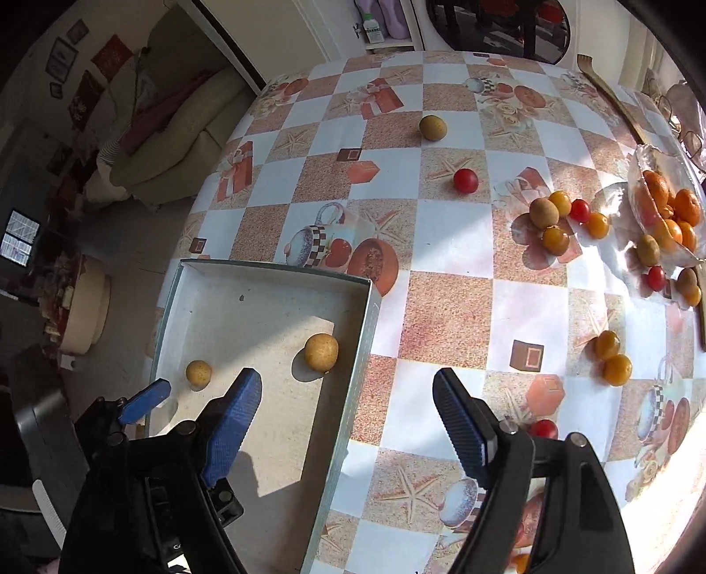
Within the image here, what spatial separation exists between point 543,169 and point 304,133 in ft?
0.90

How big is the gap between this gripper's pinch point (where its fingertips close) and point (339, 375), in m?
0.07

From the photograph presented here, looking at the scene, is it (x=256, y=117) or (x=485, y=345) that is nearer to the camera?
(x=485, y=345)

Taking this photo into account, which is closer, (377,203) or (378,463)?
(378,463)

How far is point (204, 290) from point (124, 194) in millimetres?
2076

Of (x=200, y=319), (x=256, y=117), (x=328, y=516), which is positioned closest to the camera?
(x=328, y=516)

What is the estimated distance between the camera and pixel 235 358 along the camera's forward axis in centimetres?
22.9

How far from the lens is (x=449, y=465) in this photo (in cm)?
15.3

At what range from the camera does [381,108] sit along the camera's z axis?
0.26 m

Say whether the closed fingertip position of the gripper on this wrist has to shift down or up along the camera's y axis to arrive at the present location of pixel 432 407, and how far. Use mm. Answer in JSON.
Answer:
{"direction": "down", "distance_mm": 36}

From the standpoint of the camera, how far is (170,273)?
0.971 ft

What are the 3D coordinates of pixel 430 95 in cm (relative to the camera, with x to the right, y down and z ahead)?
(10.1, -24.7, 24.5)

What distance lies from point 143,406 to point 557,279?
33.7 cm

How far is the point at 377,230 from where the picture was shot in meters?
0.22

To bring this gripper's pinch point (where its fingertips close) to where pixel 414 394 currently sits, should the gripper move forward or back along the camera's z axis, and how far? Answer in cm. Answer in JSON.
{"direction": "forward", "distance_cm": 4.7}

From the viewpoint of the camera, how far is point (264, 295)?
0.24 meters

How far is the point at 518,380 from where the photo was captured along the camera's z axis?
0.15 metres

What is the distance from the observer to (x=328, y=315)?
21.1 cm

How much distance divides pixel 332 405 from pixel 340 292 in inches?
3.36

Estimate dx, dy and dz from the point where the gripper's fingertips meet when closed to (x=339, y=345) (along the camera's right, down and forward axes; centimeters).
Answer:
(-0.6, -0.4, 7.2)

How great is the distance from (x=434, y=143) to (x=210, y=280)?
27.2 centimetres

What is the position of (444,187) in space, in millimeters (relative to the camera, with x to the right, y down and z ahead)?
(84, -98, 209)

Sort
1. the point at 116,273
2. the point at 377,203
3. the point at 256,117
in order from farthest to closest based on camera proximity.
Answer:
the point at 116,273 → the point at 256,117 → the point at 377,203

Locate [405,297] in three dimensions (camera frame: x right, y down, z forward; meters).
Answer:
(0.043, -0.003, 0.197)

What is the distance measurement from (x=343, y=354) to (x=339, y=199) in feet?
0.46

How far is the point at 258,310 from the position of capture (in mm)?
234
